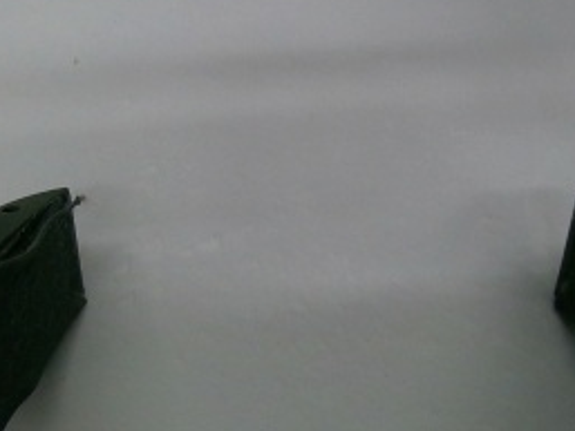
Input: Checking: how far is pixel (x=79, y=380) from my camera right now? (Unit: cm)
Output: 8
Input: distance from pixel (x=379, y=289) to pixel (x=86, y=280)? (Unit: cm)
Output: 6
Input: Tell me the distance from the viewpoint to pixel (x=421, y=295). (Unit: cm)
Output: 10
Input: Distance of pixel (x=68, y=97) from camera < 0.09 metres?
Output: no
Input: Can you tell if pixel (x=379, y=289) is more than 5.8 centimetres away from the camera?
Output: yes
